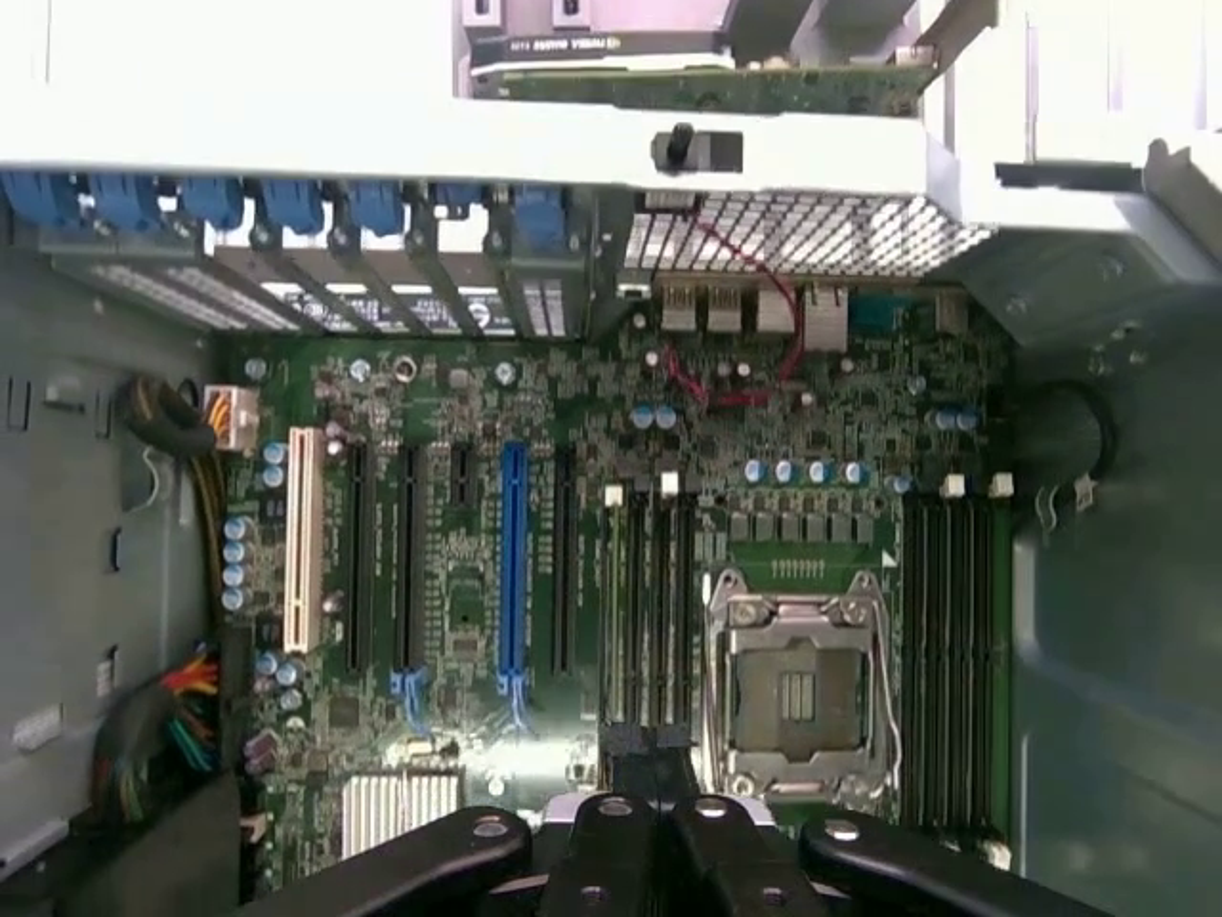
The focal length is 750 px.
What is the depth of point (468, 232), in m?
0.199
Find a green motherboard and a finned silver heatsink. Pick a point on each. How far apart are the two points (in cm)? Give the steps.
Green motherboard: pixel (461, 574), depth ≈ 30.3 cm
Finned silver heatsink: pixel (398, 812), depth ≈ 29.2 cm
Offset across the image ≈ 9.5 cm
Depth offset = 30.3 - 29.2 = 1.1 cm
Distance = √(offset across the image² + depth offset²) = √(9.5² + 1.1²) = 9.6 cm
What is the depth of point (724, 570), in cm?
30.7
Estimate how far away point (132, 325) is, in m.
0.247
